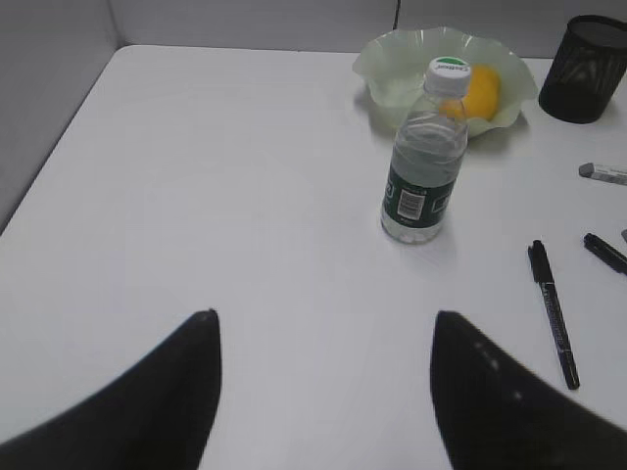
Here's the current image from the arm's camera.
Query: Which way should the wrist shift in the image, left or right, to go from hovering above the bottle at (432, 137) to hovering above the black pen at (541, 268)?
Result: right
Query: Going from the bottom of the image toward the top, which do you get to later: the black pen at (541, 268) or the bottle at (432, 137)?
Result: the bottle
Query: From the wrist camera's view, which side of the black pen at (541, 268) faces away from the gripper: left or right?
Result: right
